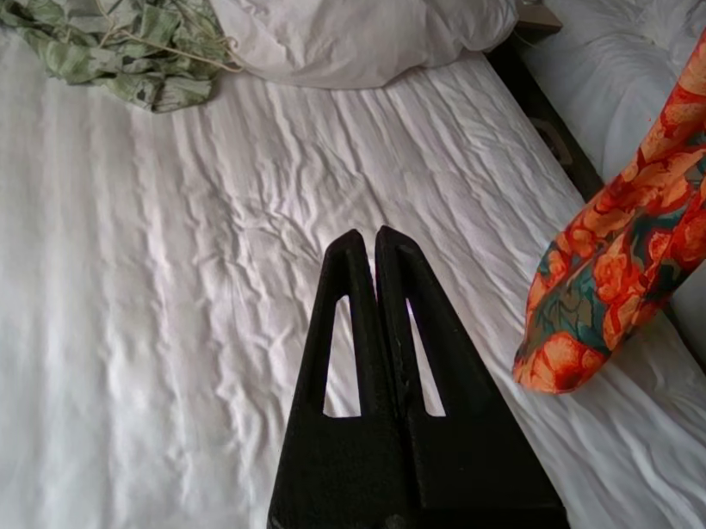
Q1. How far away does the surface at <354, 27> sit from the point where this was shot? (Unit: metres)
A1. 1.023 metres.

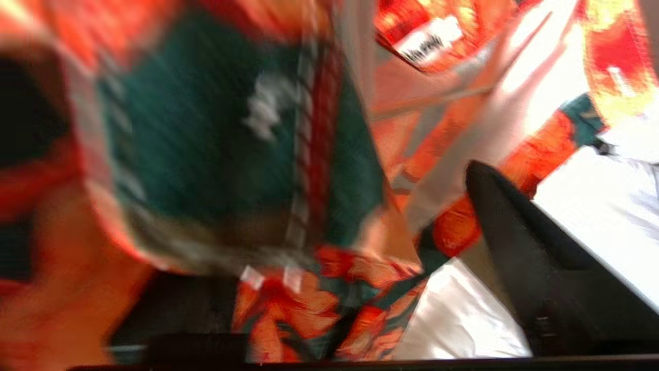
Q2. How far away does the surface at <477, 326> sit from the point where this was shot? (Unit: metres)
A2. 0.666 metres.

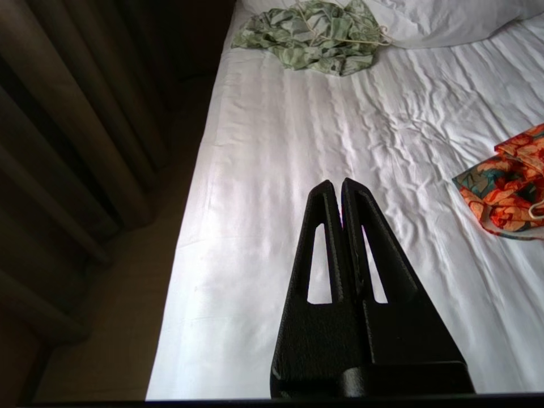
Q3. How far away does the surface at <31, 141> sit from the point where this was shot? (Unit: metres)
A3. 0.935 metres.

